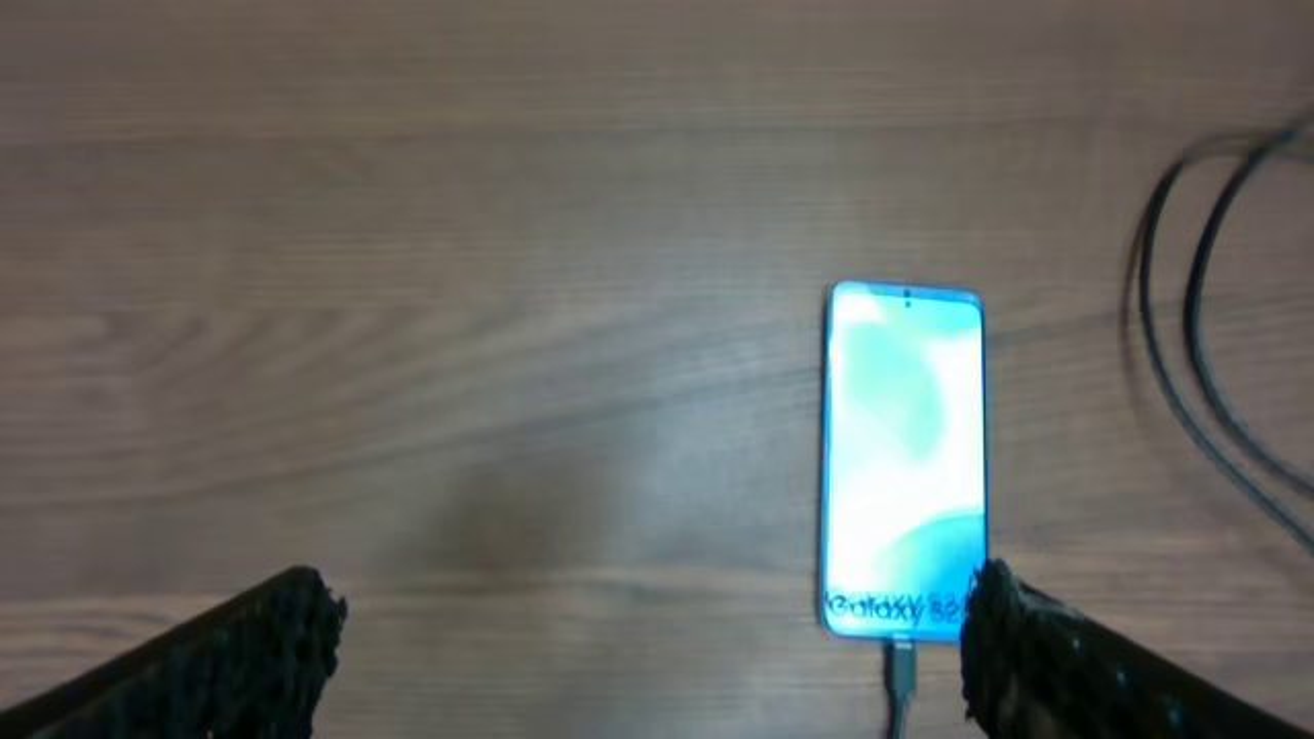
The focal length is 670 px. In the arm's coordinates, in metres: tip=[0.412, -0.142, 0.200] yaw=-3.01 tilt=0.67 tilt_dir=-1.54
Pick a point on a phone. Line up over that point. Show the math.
Phone: pixel (906, 493)
Where the gripper would land: (619, 542)
Offset right in the image: about 0.128 m
Offset up in the image: about 0.022 m
Image right, in the arm's axes = (cos(yaw), sin(yaw)) = (cos(-3.01), sin(-3.01)) = (-0.991, -0.131)
Image up, in the arm's axes = (-sin(yaw), cos(yaw)) = (0.131, -0.991)
Move = offset right * image right + offset up * image up = 0.128 * (-0.991, -0.131) + 0.022 * (0.131, -0.991) = (-0.124, -0.039) m
New position = tip + move = (0.412, -0.142) + (-0.124, -0.039) = (0.288, -0.181) m
Length of the move = sqrt((-0.124)^2 + (-0.039)^2) = 0.130 m
Lined up already (within 0.02 m)? 0.130 >= 0.02, so no
